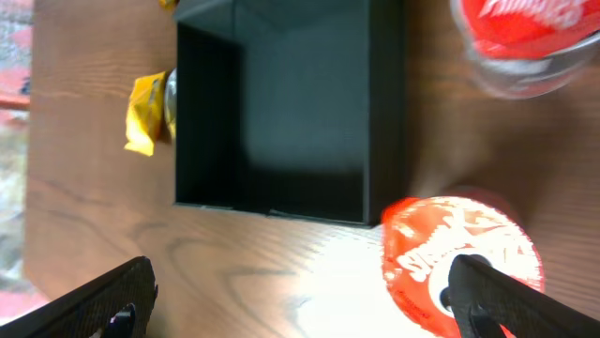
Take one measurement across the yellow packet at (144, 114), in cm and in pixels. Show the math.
Physical size ≈ 10.4 cm
Opposite edges: (138, 151), (151, 75)
Size in the image = √((151 − 138)² + (151 − 75)²) = 77 px
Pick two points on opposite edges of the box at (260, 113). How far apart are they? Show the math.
Physical size ≈ 21.3 cm
Opposite edges: (177, 113), (405, 113)
Size in the image = 405 − 177 = 228 px
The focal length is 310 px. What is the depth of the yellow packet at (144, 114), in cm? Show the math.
Distance from the camera = focal length × physical size / size in the image = 310 × 10.4 / 77 = 41.9 cm
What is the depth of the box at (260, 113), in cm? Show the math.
Distance from the camera = focal length × physical size / size in the image = 310 × 21.3 / 228 = 29.0 cm
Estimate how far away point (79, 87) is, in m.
0.578
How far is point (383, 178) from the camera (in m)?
0.209
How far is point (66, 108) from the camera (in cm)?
61.0
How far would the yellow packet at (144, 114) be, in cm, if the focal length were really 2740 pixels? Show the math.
Distance from the camera = focal length × physical size / size in the image = 2740 × 10.4 / 77 = 370.1 cm
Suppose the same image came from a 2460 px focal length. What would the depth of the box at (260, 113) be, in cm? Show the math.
Distance from the camera = focal length × physical size / size in the image = 2460 × 21.3 / 228 = 229.8 cm
